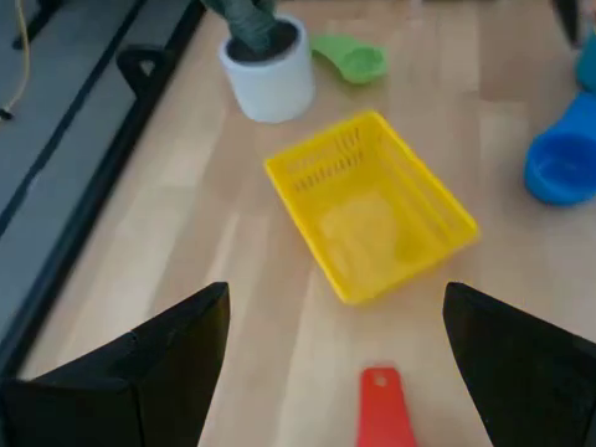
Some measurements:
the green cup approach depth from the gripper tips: 41.0 centimeters
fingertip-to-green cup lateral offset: right by 4.9 centimeters
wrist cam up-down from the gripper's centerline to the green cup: up by 8.1 centimeters
